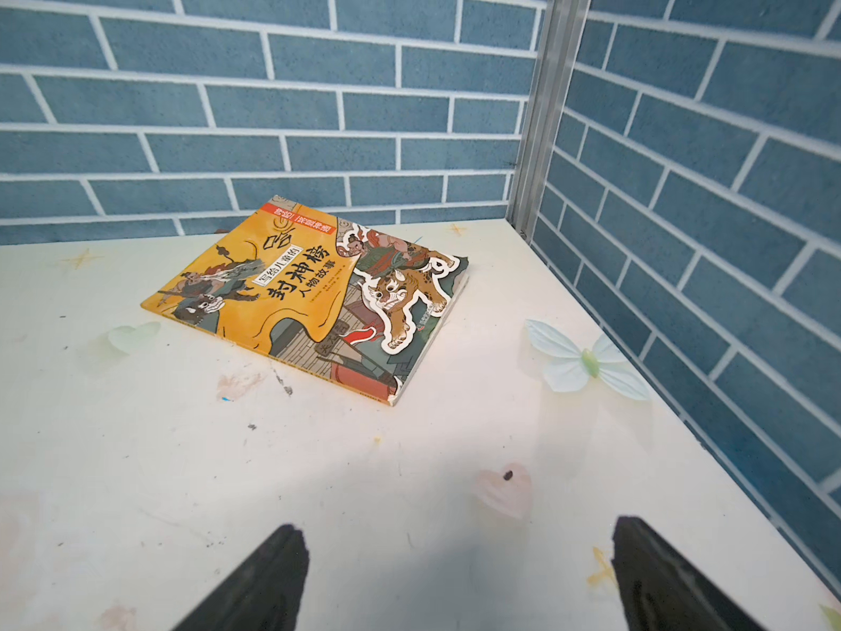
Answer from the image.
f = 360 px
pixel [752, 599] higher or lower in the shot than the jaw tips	lower
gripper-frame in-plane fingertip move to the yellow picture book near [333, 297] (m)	left by 0.106, down by 0.031
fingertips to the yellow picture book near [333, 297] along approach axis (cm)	23.5
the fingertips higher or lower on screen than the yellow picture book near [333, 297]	lower
